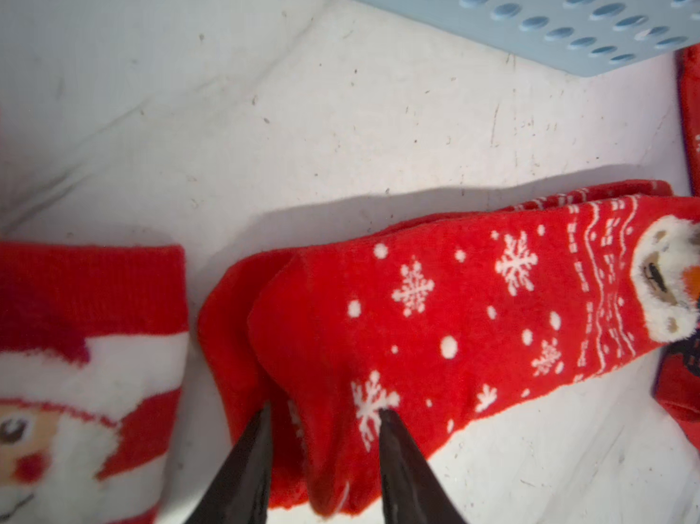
- In the picture, would the blue basket near (588, 21) be moved right or left to get to the snowflake sock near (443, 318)?
- Left.
- To land on the snowflake sock, should the blue basket near (588, 21) move up or down on screen?
- Down.
- Advancing 0.01 m: do the gripper fingertips stop short of the snowflake sock?
- Yes.
